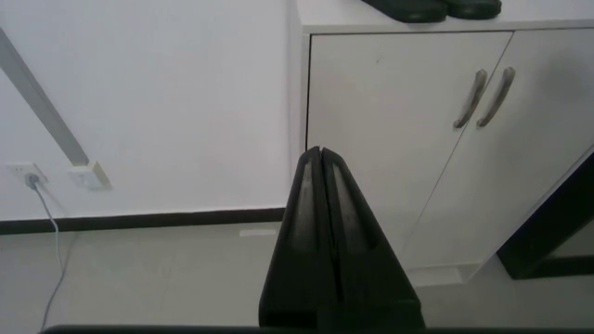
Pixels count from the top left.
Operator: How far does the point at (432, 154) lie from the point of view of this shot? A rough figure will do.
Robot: Approximately 46 cm.
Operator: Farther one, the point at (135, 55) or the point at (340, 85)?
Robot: Farther: the point at (135, 55)
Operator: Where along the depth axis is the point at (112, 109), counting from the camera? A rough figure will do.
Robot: Around 65 cm.
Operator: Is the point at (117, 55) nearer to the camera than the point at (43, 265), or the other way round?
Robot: the point at (117, 55)
